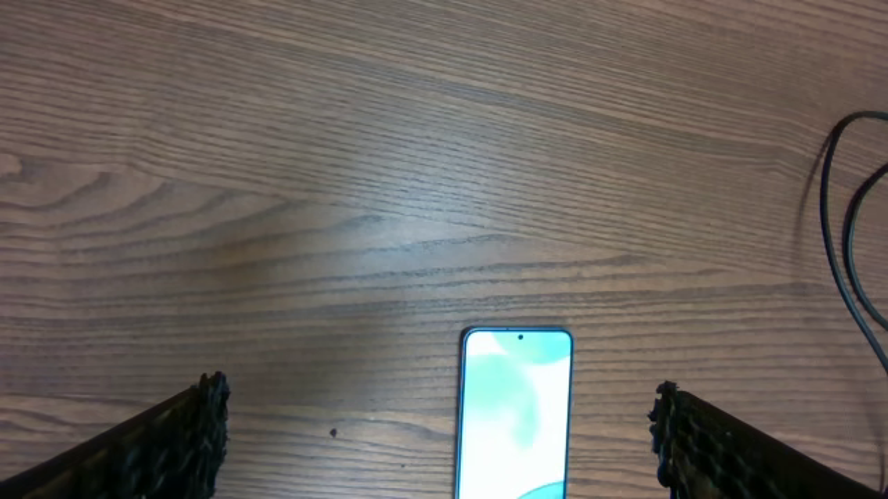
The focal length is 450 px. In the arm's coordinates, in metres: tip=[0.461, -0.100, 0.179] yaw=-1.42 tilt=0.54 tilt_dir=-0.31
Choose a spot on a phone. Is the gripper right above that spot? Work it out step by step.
Phone: pixel (514, 430)
Spot straight below the gripper: (365, 311)
Gap right in the image ~ 0.094 m
Gap up in the image ~ -0.077 m
Image right, in the arm's axes = (cos(yaw), sin(yaw)) = (cos(-1.42), sin(-1.42)) = (0.150, -0.989)
Image up, in the arm's axes = (-sin(yaw), cos(yaw)) = (0.989, 0.150)
Move = gap right * image right + gap up * image up = 0.094 * (0.150, -0.989) + (-0.077) * (0.989, 0.150) = (-0.062, -0.105) m
New position = tip + move = (0.461, -0.100) + (-0.062, -0.105) = (0.399, -0.205) m
Distance to move = sqrt((-0.062)**2 + (-0.105)**2) = 0.122 m
Lined up (within 0.02 m)? 0.122 >= 0.02, so no
